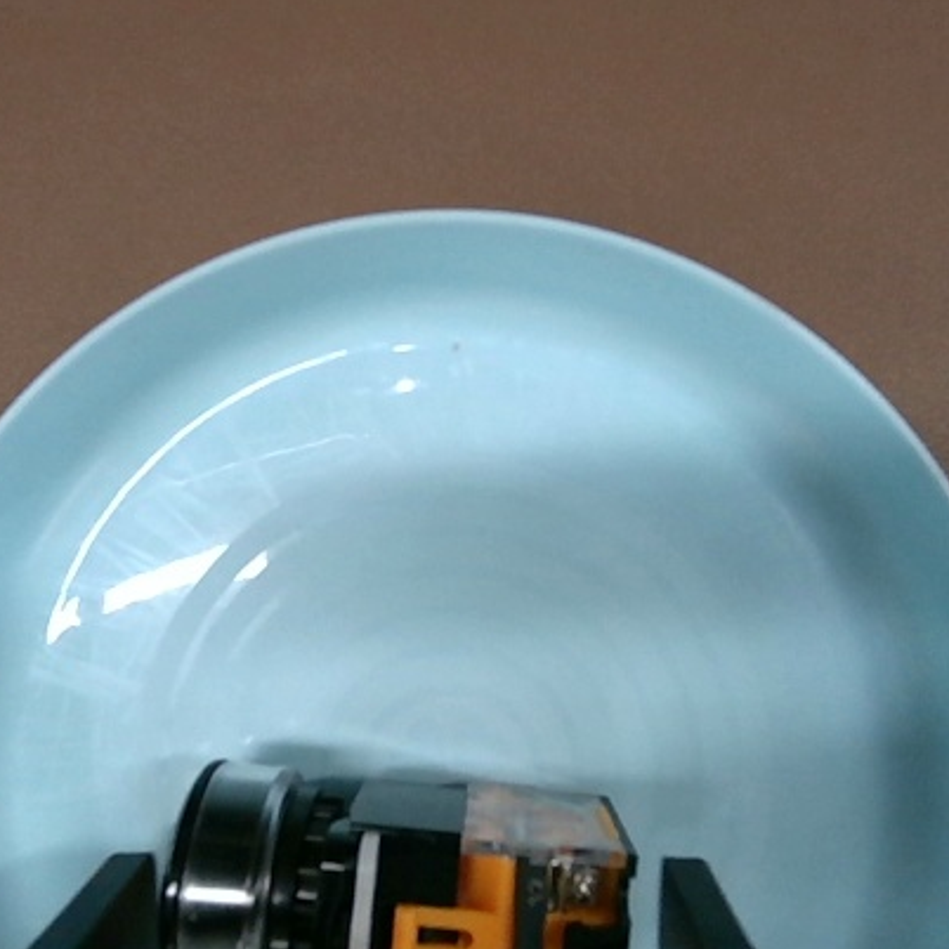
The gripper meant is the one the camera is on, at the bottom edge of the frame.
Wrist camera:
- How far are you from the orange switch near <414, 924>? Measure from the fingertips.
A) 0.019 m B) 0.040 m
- B
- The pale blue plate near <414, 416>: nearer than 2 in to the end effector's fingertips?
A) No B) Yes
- A
